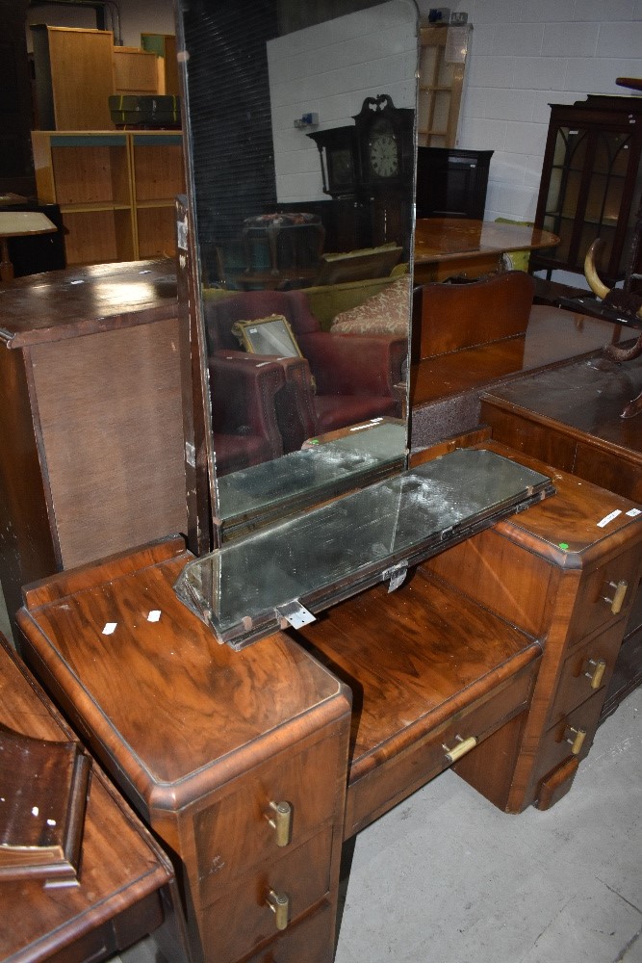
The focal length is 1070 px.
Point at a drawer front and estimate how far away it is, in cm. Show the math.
Pixel: (433, 753)
Endpoints: (345, 828), (537, 664)
Size in pixels = √((537 - 345)² + (828 - 664)²) = 253 px
Actual size ≈ 44.0 cm
Distance from the camera = focal length × actual size / size in pixels = 1070 × 44.0 / 253 = 186.1 cm
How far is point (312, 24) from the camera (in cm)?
170.0
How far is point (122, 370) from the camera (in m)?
1.826
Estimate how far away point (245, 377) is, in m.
1.767
